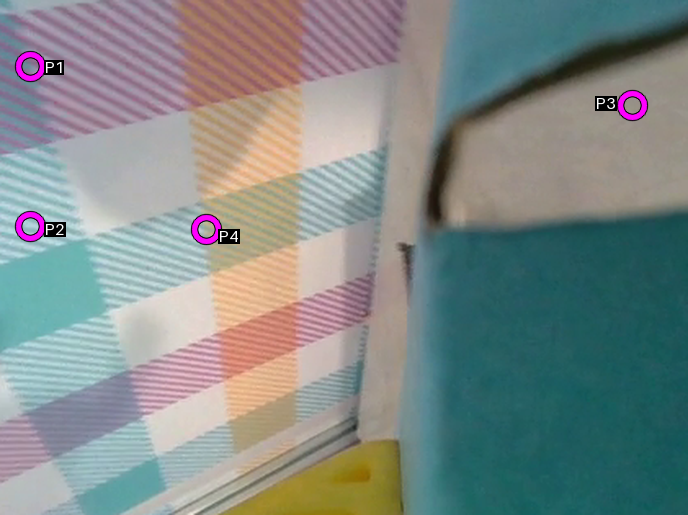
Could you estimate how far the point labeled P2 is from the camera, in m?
0.455 m
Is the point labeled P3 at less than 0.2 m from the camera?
no
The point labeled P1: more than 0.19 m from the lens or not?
yes
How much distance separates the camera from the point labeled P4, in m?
0.543 m
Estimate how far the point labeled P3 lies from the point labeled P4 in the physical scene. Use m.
0.349 m
